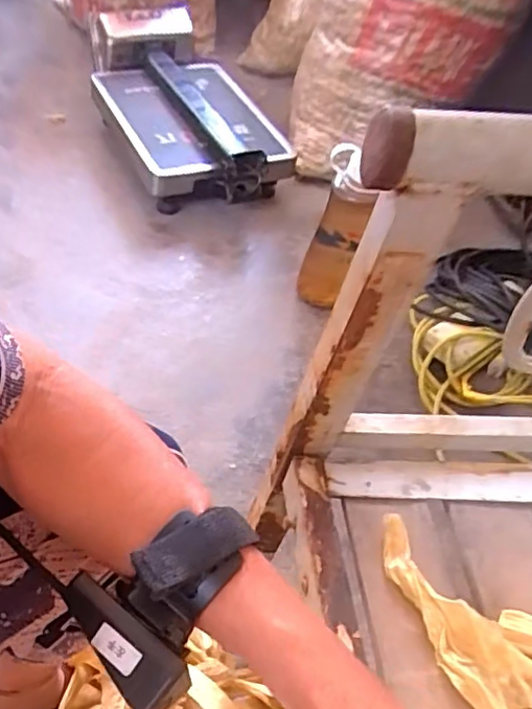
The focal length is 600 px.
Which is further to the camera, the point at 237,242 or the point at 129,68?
the point at 129,68

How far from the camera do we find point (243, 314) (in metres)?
1.062

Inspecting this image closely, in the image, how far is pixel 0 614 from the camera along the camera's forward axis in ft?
0.936

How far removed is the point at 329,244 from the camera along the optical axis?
111.6 centimetres

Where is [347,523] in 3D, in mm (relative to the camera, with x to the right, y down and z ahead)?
(52, 119, 415)

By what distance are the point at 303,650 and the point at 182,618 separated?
0.190 feet

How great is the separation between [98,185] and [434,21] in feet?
2.182

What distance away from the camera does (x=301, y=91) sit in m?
1.424

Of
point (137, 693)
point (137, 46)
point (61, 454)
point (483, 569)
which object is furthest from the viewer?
point (137, 46)

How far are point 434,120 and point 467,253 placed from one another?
995mm

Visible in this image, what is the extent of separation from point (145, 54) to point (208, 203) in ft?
1.238

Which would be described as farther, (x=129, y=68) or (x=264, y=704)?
(x=129, y=68)

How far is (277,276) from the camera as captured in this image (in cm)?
114.7

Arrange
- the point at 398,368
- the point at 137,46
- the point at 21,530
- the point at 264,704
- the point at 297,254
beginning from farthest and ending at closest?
the point at 137,46 → the point at 297,254 → the point at 398,368 → the point at 264,704 → the point at 21,530

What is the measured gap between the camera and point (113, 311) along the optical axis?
104.4 cm

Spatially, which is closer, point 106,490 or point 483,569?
point 106,490

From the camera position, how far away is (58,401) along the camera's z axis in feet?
0.880

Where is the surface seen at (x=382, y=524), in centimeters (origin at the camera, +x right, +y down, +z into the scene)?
(7.4, 11.8, 41.4)

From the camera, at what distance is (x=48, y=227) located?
1.126 metres

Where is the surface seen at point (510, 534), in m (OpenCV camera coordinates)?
(0.163, 0.130, 0.441)

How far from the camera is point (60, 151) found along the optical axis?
4.124ft

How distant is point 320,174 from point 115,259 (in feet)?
1.632

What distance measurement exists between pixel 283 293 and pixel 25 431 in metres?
0.885
